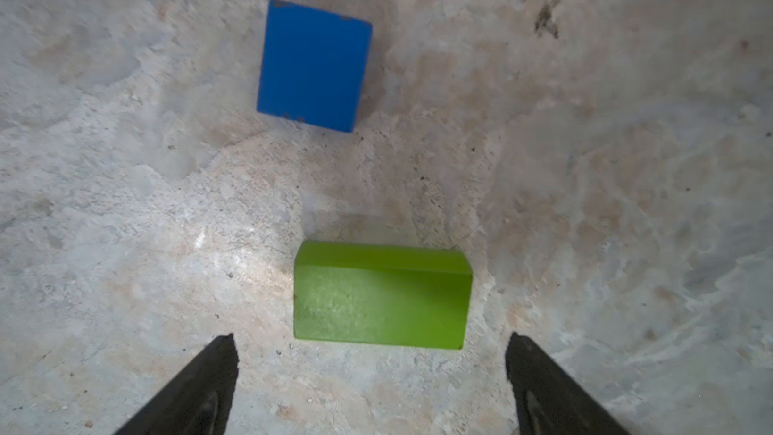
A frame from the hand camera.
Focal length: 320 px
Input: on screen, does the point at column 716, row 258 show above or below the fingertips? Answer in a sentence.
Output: The point at column 716, row 258 appears above the fingertips in the frame.
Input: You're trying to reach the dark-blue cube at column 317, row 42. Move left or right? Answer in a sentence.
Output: Measured against the claw, the dark-blue cube at column 317, row 42 lies left.
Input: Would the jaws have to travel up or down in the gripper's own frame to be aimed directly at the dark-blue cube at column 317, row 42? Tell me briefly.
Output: It's up in the gripper's frame.
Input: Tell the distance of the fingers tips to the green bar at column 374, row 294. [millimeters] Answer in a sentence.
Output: The green bar at column 374, row 294 sits 19 mm from the gripper's fingertips.
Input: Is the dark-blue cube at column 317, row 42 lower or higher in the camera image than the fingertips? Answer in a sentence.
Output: In the camera image, the dark-blue cube at column 317, row 42 appears higher than the fingertips.
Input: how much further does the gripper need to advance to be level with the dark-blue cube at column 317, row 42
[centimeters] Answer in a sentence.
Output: Moving straight along its axis, the tool tip reaches the level of the dark-blue cube at column 317, row 42 after 3.6 cm.
